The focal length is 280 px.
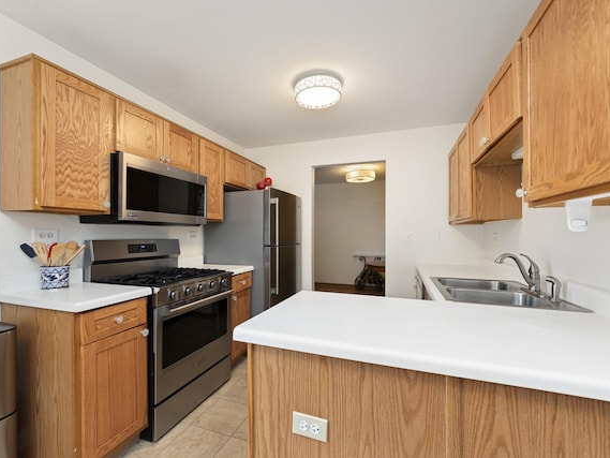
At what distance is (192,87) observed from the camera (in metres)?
2.27

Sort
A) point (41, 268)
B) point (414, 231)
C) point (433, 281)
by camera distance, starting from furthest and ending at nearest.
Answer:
1. point (414, 231)
2. point (433, 281)
3. point (41, 268)

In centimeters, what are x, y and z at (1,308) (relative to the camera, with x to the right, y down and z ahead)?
(-159, 42, 148)

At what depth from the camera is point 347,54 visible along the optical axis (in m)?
1.86

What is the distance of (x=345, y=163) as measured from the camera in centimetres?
348

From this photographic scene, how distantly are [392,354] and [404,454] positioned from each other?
26 centimetres

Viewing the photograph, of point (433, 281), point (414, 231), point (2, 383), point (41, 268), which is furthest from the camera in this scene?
point (414, 231)

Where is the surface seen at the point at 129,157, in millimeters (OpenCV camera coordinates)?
(-1125, -459, 1800)

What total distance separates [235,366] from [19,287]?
169 centimetres

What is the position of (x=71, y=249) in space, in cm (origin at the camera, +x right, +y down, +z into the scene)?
(-135, 12, 163)

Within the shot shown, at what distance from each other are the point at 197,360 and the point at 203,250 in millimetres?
1293

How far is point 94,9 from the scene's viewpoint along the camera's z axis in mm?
1480

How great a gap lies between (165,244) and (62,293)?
0.97 metres

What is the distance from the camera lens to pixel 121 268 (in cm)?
203

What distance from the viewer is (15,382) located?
1.30 meters

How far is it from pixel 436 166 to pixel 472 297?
5.70 feet

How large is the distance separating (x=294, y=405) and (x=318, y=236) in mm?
5718

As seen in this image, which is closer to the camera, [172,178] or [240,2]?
[240,2]

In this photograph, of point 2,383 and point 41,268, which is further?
point 41,268

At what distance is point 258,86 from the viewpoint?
2.25m

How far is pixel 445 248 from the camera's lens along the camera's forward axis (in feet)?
10.1

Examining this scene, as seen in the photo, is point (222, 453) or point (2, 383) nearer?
point (2, 383)

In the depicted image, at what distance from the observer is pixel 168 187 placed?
2.14 m
